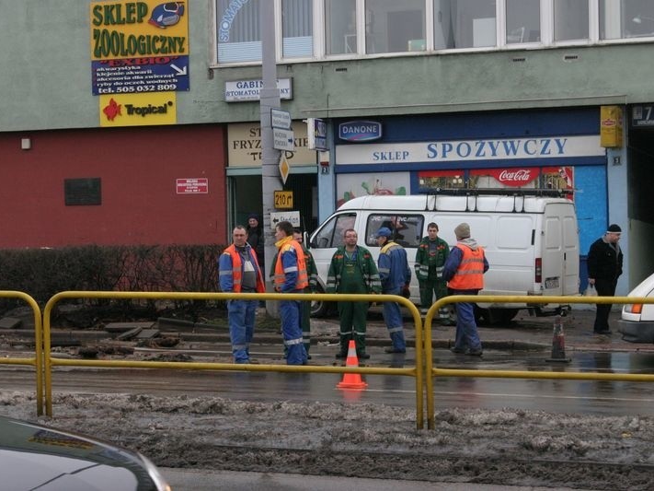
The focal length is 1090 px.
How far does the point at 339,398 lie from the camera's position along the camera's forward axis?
35.7 ft

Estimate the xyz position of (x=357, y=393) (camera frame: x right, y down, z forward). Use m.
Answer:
(0.31, 1.52, 11.19)

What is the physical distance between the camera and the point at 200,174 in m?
25.5

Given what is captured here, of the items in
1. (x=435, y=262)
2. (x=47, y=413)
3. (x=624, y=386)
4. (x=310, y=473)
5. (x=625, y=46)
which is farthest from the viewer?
(x=625, y=46)

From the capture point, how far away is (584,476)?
24.5 ft

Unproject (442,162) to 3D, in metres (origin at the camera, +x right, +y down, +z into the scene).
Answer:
(2.56, -1.83, 24.12)

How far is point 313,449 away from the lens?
8296mm

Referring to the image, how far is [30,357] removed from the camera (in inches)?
411

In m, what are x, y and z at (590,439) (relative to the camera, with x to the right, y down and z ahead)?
(2.00, 1.48, 8.33)

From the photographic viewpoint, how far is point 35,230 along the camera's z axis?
26797mm

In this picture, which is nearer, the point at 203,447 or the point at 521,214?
the point at 203,447

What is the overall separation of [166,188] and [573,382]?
16209mm

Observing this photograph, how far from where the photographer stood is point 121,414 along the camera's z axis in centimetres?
968

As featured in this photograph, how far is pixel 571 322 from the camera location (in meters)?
20.3

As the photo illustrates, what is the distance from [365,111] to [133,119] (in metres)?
5.60

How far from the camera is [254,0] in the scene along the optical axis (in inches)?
988

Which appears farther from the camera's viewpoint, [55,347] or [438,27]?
[438,27]

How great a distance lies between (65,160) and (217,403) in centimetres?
1781

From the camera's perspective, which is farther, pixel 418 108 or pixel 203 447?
pixel 418 108

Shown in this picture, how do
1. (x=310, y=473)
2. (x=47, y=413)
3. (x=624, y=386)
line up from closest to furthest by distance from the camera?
(x=310, y=473)
(x=47, y=413)
(x=624, y=386)

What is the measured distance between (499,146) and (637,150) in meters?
3.06

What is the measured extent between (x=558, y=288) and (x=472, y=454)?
1227cm

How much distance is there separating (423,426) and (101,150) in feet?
61.8
